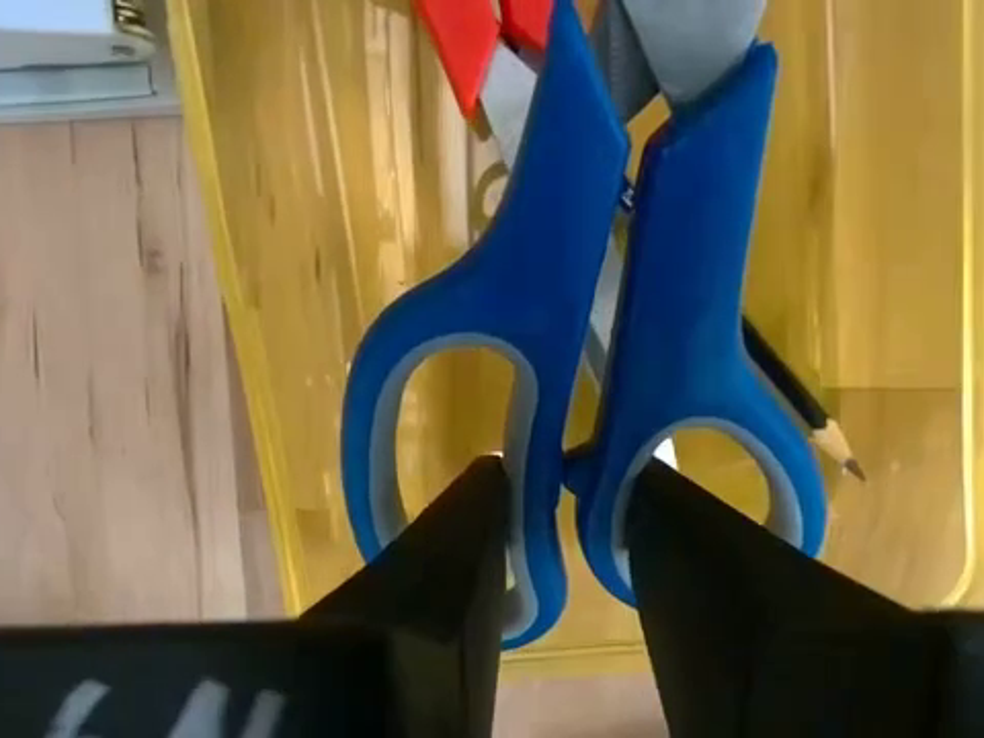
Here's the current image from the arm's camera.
<question>If this photo were printed on thin paper and held up to a light, would the blue scissors at [507, 300] look to the left or right of the pencil at [827, 431] when seen from the front?
A. right
B. left</question>
<answer>B. left</answer>
<question>If a perception system reported the pencil at [827, 431]'s side relative to the gripper in the camera view without error, which side would it report, left or right?
A. left
B. right</question>
<answer>B. right</answer>
<question>With depth measured from the camera, does `depth(the pencil at [827, 431]) > depth(the blue scissors at [507, 300])` hold?
A. no
B. yes</question>
<answer>B. yes</answer>
